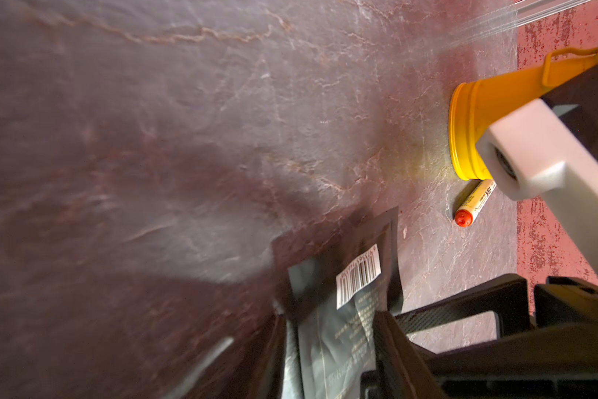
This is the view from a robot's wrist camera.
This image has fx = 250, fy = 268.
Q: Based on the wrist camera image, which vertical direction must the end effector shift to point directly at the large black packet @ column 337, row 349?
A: Down.
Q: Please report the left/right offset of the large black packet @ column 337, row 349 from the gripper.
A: 0.3 cm to the right.
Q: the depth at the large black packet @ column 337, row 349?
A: Roughly 12.3 cm.
